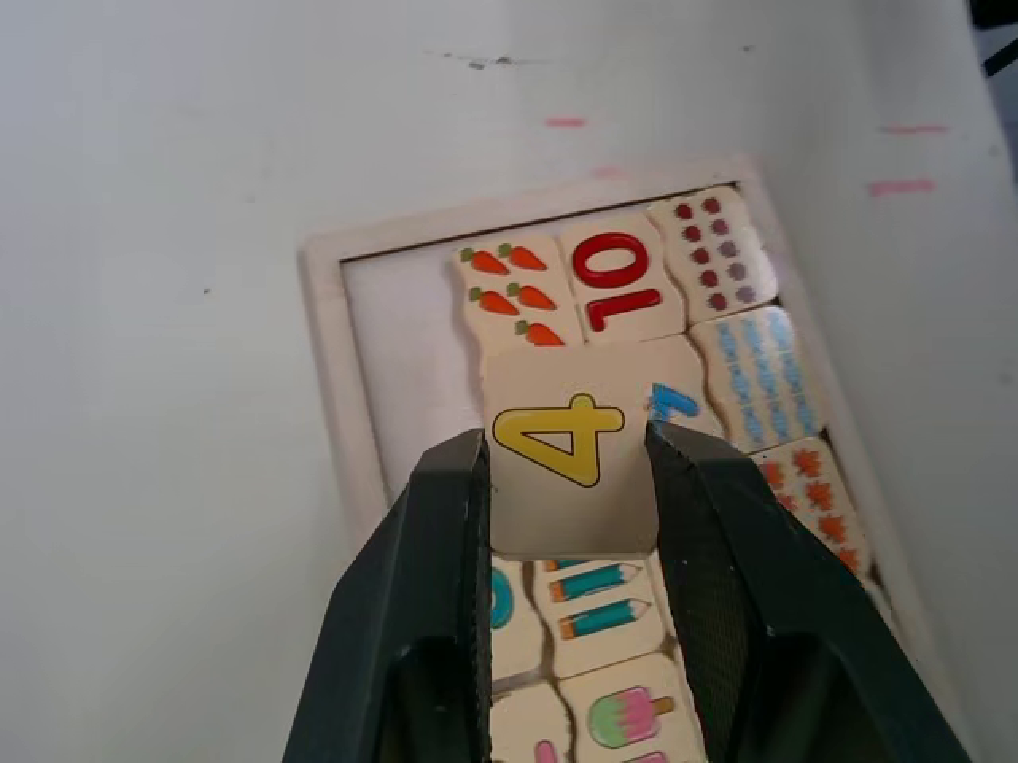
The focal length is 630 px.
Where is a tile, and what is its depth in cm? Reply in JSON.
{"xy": [716, 258], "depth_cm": 16.8}
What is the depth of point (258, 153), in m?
0.172
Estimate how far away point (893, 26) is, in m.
0.195
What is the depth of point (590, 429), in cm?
9.8
